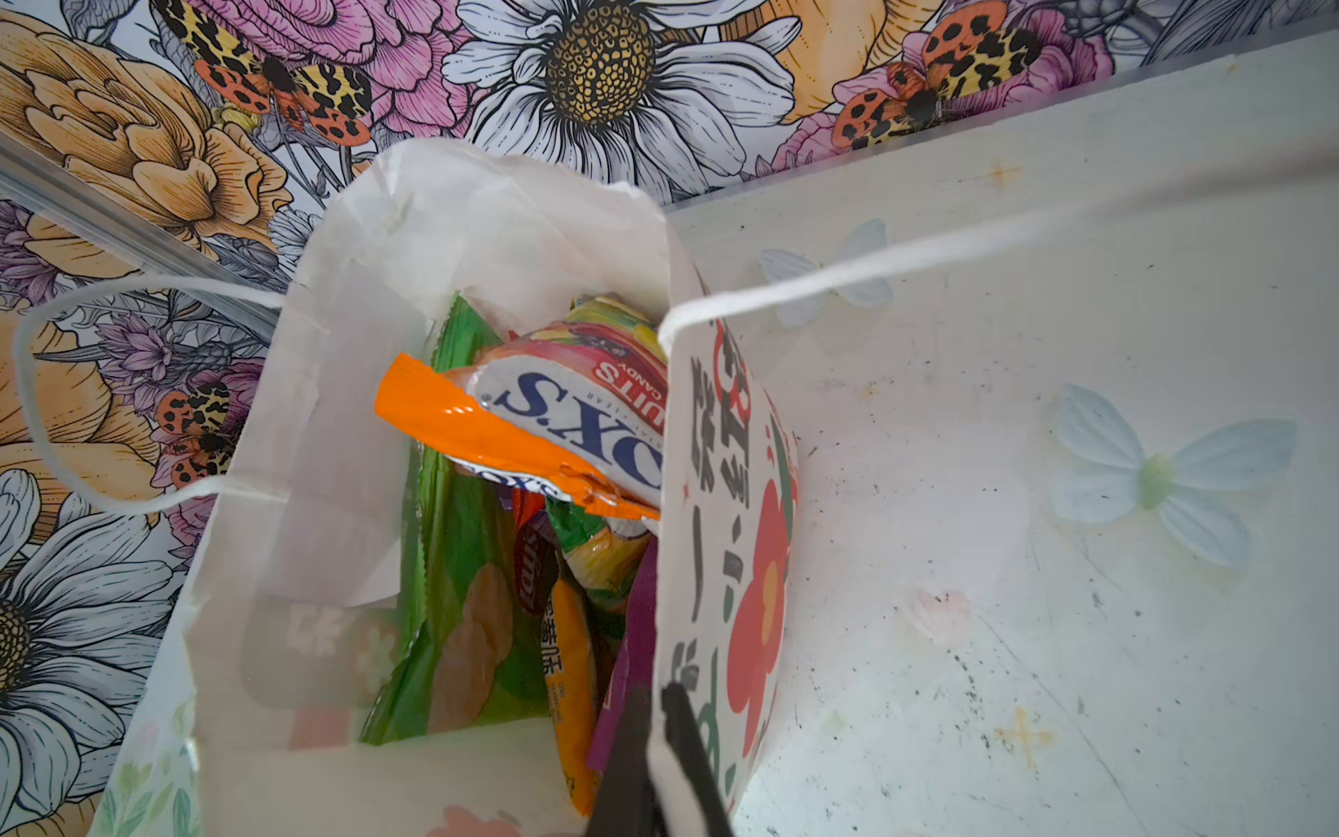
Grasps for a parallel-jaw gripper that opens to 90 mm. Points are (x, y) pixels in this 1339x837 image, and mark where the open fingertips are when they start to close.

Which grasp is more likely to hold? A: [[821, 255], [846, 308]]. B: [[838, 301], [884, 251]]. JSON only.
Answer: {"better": "A", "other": "slips"}

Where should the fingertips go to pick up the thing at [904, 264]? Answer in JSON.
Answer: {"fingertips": [[822, 260], [838, 303]]}

